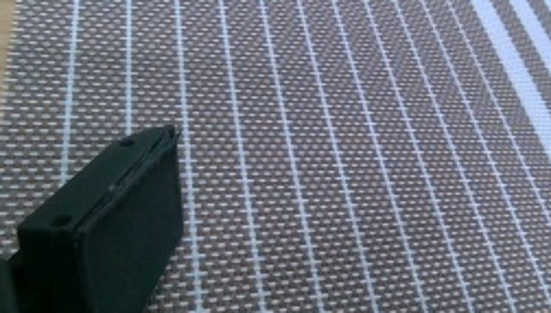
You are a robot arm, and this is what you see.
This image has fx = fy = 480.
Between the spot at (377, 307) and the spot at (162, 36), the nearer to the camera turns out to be the spot at (377, 307).
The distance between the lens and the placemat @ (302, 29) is 147 millimetres.
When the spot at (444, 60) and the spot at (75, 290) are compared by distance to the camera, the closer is the spot at (75, 290).
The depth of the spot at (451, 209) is 129 millimetres.
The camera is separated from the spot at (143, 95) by 120 millimetres.
